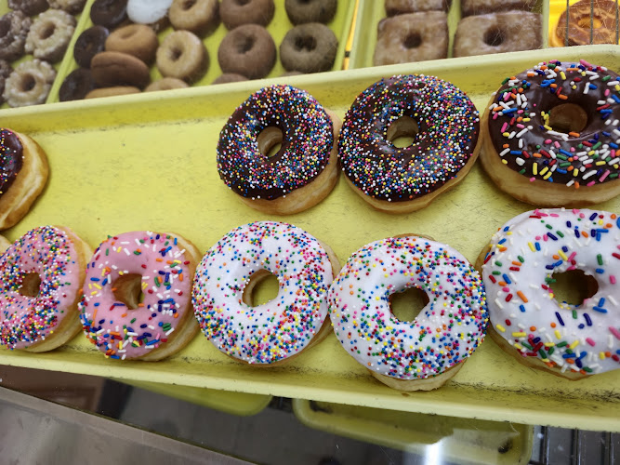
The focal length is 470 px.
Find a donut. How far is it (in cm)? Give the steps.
Pixel: (421, 335)
Opposite edges: (341, 272), (473, 350)
Size in pixels = √((473 - 341)² + (350 - 272)²) = 153 px
True size ≈ 9.1 cm
Distance = focal length · true size / size in pixels = 470 · 9.1 / 153 = 28.0 cm
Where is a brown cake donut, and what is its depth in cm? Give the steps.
Pixel: (498, 33)
Opposite edges: (455, 39), (541, 28)
Size in pixels = √((541 - 455)² + (39 - 28)²) = 87 px
True size ≈ 7.3 cm
Distance = focal length · true size / size in pixels = 470 · 7.3 / 87 = 39.4 cm
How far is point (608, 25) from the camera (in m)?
0.38
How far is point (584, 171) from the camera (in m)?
0.27
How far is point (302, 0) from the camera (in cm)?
46.7
